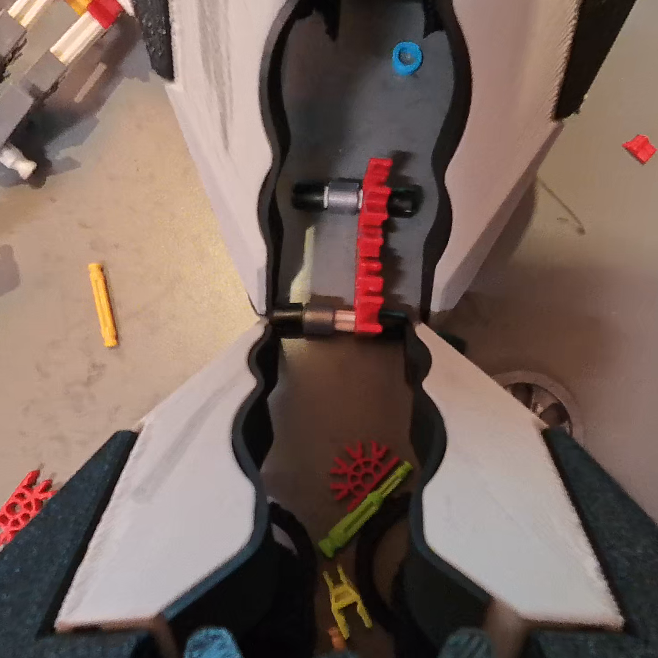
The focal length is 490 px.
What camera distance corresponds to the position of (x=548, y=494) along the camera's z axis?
75 millimetres

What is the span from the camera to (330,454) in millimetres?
150

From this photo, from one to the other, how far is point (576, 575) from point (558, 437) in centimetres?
3.0

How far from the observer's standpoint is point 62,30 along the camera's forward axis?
0.560ft

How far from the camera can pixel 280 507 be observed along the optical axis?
5.80 inches

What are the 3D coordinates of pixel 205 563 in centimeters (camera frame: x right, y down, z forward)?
(-1.7, 3.3, 6.6)

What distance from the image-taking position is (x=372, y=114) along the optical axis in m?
0.168

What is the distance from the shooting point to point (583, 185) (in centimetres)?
16.6

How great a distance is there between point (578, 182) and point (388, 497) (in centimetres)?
12.1

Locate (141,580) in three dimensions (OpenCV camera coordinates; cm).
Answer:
(-2.5, 3.5, 6.4)

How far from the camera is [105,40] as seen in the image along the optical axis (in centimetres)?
17.0

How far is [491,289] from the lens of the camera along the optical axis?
160mm

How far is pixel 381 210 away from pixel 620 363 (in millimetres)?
93

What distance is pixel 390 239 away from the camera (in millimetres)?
162

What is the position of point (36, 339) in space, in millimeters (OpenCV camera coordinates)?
(-89, 5, 154)
